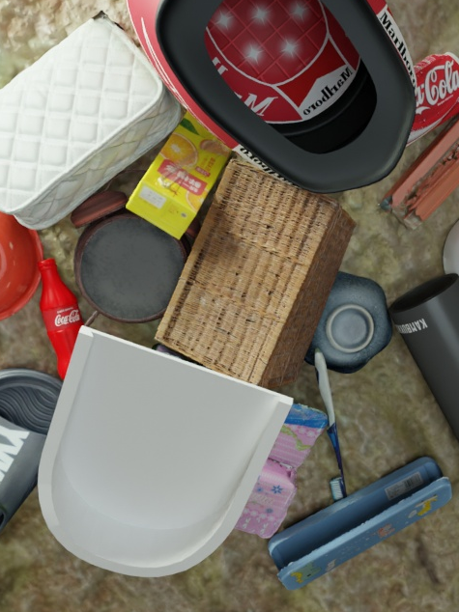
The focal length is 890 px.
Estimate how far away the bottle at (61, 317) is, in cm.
86.9
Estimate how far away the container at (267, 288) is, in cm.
84.9
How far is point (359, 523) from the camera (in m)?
0.918
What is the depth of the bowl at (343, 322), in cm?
91.9
